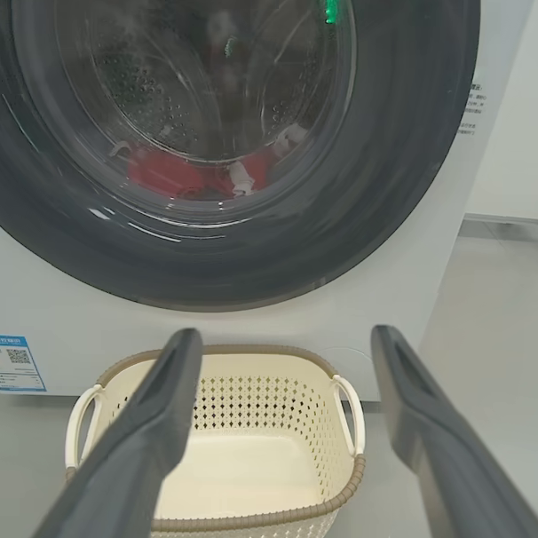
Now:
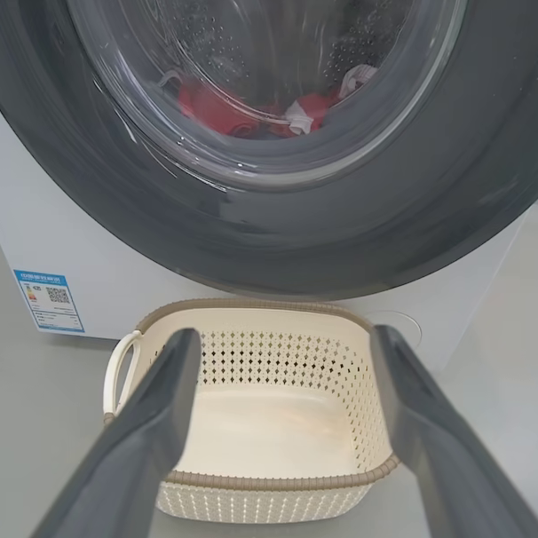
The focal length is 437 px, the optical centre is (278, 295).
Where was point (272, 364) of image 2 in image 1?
[234, 407]
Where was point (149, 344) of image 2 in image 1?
[111, 397]
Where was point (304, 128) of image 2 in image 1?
[246, 189]
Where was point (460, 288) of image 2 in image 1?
[404, 320]
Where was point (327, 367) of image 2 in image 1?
[288, 406]
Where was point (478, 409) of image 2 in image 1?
hidden
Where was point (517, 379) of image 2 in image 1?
[472, 403]
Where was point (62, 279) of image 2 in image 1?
[22, 340]
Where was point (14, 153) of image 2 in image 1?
out of view
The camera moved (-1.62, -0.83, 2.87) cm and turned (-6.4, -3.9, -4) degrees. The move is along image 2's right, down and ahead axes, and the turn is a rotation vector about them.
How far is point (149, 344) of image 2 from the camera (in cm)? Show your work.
Match in image 1: (111, 397)
Lens distortion: small
Corrected for the turn = (111, 397) rotated by (6.4, 3.9, 4) degrees = (142, 335)
Disparity in y = 335 − 344 = -9 px, too small to triangulate
Depth by eye ≈ 47.1 cm
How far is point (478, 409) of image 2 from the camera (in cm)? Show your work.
Match in image 1: hidden, so can't triangulate
Depth by eye ≈ 60.5 cm
